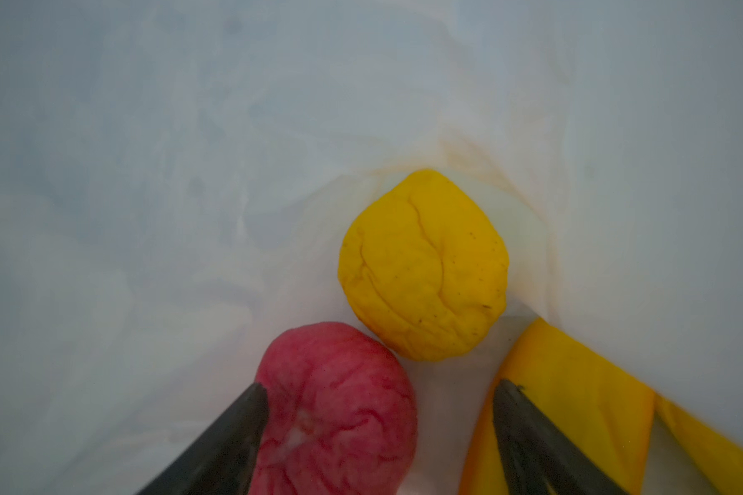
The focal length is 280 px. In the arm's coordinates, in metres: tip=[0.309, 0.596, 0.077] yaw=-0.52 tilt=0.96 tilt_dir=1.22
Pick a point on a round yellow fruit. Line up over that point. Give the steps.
Round yellow fruit: pixel (424, 262)
Spot straight below the gripper: (375, 396)
Offset right in the picture ≈ 0.021 m
Offset up in the picture ≈ 0.042 m
Picture right, in the arm's axes = (cos(yaw), sin(yaw)) = (cos(-0.52), sin(-0.52)) = (0.868, -0.497)
Picture up, in the arm's axes = (-sin(yaw), cos(yaw)) = (0.497, 0.868)
Move = offset right × picture right + offset up × picture up = 0.021 × (0.868, -0.497) + 0.042 × (0.497, 0.868) = (0.039, 0.026) m
Goal = tip + move = (0.309, 0.596) + (0.039, 0.026) = (0.348, 0.622) m
Length of the move = √(0.039² + 0.026²) = 0.047 m
Lined up already (within 0.02 m)? 0.047 ≥ 0.02, so no
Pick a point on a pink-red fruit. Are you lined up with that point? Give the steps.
Pink-red fruit: pixel (337, 406)
Spot straight below the gripper: (375, 396)
Offset right in the picture ≈ -0.013 m
Offset up in the picture ≈ -0.003 m
Picture right, in the arm's axes = (cos(yaw), sin(yaw)) = (cos(-0.52), sin(-0.52)) = (0.868, -0.497)
Picture up, in the arm's axes = (-sin(yaw), cos(yaw)) = (0.497, 0.868)
Move = offset right × picture right + offset up × picture up = -0.013 × (0.868, -0.497) + (-0.003) × (0.497, 0.868) = (-0.013, 0.004) m
Goal = tip + move = (0.309, 0.596) + (-0.013, 0.004) = (0.296, 0.600) m
Length of the move = √((-0.013)² + 0.004²) = 0.014 m
Lined up (within 0.02 m)? 0.014 < 0.02, so yes
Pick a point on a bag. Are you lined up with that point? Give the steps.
Bag: pixel (173, 168)
Spot straight below the gripper: (375, 396)
Offset right in the picture ≈ -0.188 m
Offset up in the picture ≈ 0.163 m
Picture right, in the arm's axes = (cos(yaw), sin(yaw)) = (cos(-0.52), sin(-0.52)) = (0.868, -0.497)
Picture up, in the arm's axes = (-sin(yaw), cos(yaw)) = (0.497, 0.868)
Move = offset right × picture right + offset up × picture up = -0.188 × (0.868, -0.497) + 0.163 × (0.497, 0.868) = (-0.082, 0.235) m
Goal = tip + move = (0.309, 0.596) + (-0.082, 0.235) = (0.227, 0.831) m
Length of the move = √((-0.082)² + 0.235²) = 0.249 m
Lined up (within 0.02 m)? 0.249 ≥ 0.02, so no
